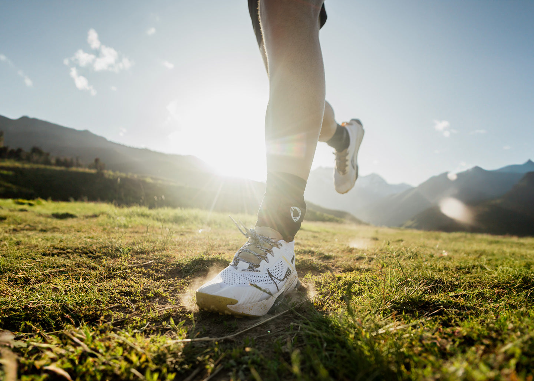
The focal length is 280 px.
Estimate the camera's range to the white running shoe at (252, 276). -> 45.3 cm
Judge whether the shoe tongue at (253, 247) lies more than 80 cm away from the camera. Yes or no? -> no
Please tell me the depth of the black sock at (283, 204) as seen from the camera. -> 53.8 cm
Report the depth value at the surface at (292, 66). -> 52.4 cm
